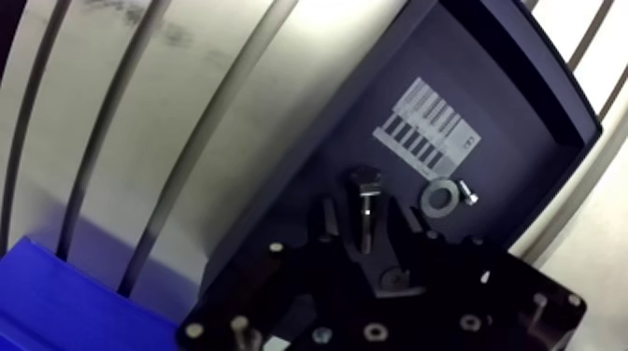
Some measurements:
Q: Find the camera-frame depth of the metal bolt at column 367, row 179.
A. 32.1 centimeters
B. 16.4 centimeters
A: B
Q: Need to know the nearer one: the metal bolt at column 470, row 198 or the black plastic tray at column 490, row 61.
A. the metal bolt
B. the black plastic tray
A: B
